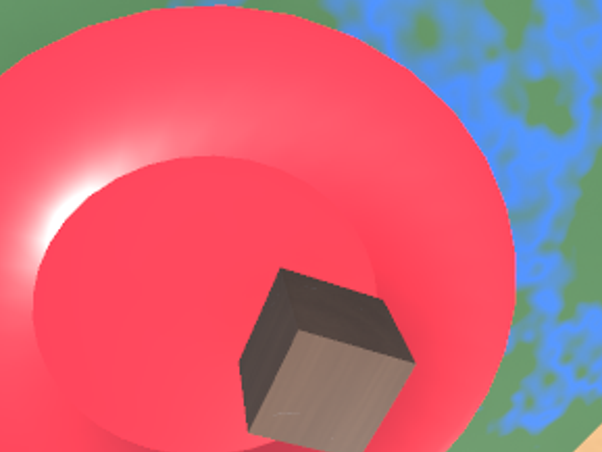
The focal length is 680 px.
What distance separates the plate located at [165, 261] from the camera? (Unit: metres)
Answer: approx. 0.16 metres
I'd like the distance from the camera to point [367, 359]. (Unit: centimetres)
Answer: approx. 14 centimetres
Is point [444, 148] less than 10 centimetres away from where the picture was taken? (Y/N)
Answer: N
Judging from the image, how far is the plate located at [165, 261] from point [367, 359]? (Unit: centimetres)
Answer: approx. 5 centimetres
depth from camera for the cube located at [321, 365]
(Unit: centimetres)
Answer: approx. 14 centimetres
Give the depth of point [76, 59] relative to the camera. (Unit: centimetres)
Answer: approx. 13 centimetres
